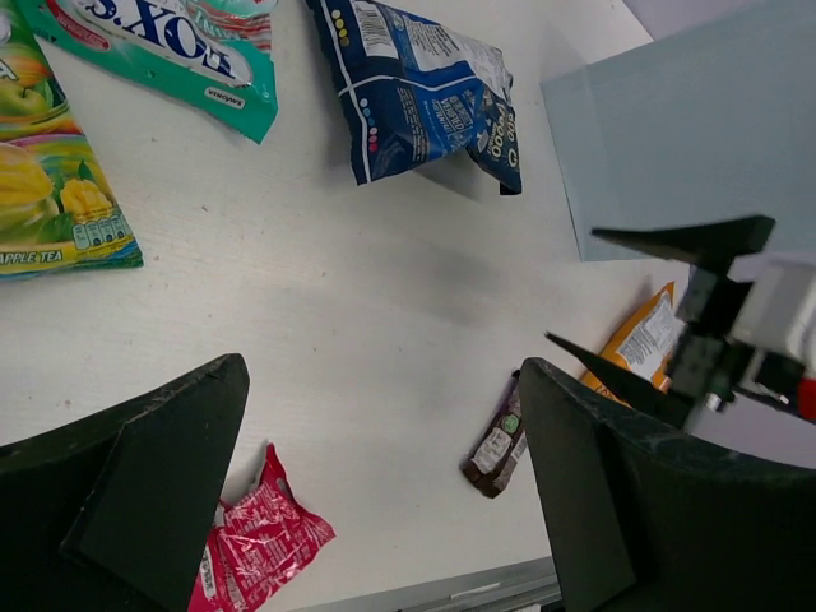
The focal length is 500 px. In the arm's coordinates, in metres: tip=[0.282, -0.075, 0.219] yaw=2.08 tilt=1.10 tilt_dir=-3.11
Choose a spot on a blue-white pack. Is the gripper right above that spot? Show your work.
Blue-white pack: pixel (423, 89)
Going straight down, the gripper lands at: (167, 346)
Error right in the image: about 0.156 m
Error up in the image: about 0.185 m
Image right, in the arm's axes = (cos(yaw), sin(yaw)) = (cos(2.08), sin(2.08)) = (-0.487, 0.873)
Image up, in the arm's axes = (-sin(yaw), cos(yaw)) = (-0.873, -0.487)
Move = error right * image right + error up * image up = 0.156 * (-0.487, 0.873) + 0.185 * (-0.873, -0.487) = (-0.237, 0.046) m
Target = tip + move = (0.282, -0.075) + (-0.237, 0.046) = (0.045, -0.029) m
Distance to move = sqrt((-0.237)^2 + 0.046^2) = 0.241 m
Lined up (within 0.02 m)? 0.241 >= 0.02, so no
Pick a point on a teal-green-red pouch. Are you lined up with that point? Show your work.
Teal-green-red pouch: pixel (202, 51)
Going straight down, the gripper lands at: (167, 346)
Error right in the image: about 0.000 m
Error up in the image: about 0.162 m
Image right, in the arm's axes = (cos(yaw), sin(yaw)) = (cos(2.08), sin(2.08)) = (-0.487, 0.873)
Image up, in the arm's axes = (-sin(yaw), cos(yaw)) = (-0.873, -0.487)
Move = error right * image right + error up * image up = 0.000 * (-0.487, 0.873) + 0.162 * (-0.873, -0.487) = (-0.141, -0.079) m
Target = tip + move = (0.282, -0.075) + (-0.141, -0.079) = (0.141, -0.154) m
Distance to move = sqrt((-0.141)^2 + (-0.079)^2) = 0.162 m
Lined up (within 0.02 m)? 0.162 >= 0.02, so no
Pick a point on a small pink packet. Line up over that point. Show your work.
Small pink packet: pixel (268, 538)
Going straight down, the gripper lands at: (167, 346)
Error right in the image: about 0.056 m
Error up in the image: about -0.124 m
Image right, in the arm's axes = (cos(yaw), sin(yaw)) = (cos(2.08), sin(2.08)) = (-0.487, 0.873)
Image up, in the arm's axes = (-sin(yaw), cos(yaw)) = (-0.873, -0.487)
Move = error right * image right + error up * image up = 0.056 * (-0.487, 0.873) + (-0.124) * (-0.873, -0.487) = (0.081, 0.109) m
Target = tip + move = (0.282, -0.075) + (0.081, 0.109) = (0.363, 0.034) m
Distance to move = sqrt(0.081^2 + 0.109^2) = 0.136 m
Lined up already (within 0.02 m)? 0.136 >= 0.02, so no
